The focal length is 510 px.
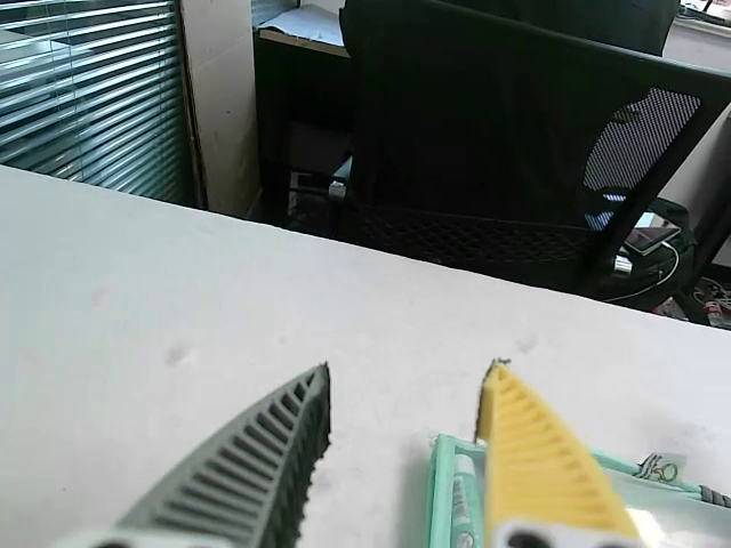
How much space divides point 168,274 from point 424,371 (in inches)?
8.77

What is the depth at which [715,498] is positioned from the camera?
34.0 centimetres

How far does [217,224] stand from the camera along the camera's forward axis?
0.502m

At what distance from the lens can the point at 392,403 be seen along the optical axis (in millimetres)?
357

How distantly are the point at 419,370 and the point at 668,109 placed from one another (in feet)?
1.872

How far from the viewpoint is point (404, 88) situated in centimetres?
71.8

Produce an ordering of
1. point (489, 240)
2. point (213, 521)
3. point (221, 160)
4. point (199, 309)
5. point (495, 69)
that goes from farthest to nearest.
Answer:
point (221, 160), point (489, 240), point (495, 69), point (199, 309), point (213, 521)

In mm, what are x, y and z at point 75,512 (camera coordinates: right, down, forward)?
(-146, 119, 260)

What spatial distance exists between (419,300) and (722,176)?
5.958ft

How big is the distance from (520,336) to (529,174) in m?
0.404

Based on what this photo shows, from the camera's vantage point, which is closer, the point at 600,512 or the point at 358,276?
the point at 600,512

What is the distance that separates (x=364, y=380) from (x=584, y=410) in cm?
16.8

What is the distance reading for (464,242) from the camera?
2.808 feet

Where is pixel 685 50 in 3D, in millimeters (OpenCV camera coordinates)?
(1146, -803, 1842)

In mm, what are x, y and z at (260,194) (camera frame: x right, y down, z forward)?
(-334, -258, 1653)

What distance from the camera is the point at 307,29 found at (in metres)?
1.476

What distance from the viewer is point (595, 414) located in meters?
0.388

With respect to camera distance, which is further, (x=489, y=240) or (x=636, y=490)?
(x=489, y=240)

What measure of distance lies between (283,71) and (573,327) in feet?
4.005

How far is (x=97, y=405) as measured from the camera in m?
0.313

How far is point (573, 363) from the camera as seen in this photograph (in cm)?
43.3

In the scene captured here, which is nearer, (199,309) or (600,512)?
(600,512)

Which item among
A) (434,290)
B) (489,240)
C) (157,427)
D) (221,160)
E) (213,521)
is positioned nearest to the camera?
(213,521)
